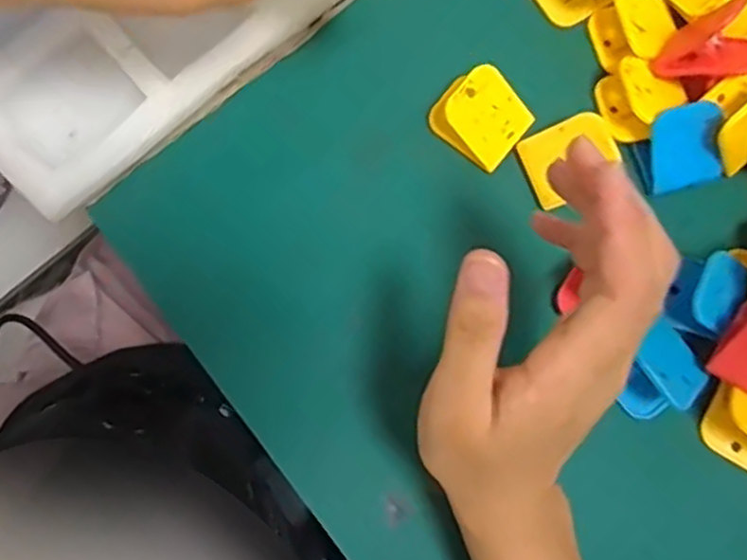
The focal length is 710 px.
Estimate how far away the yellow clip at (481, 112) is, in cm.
35.1
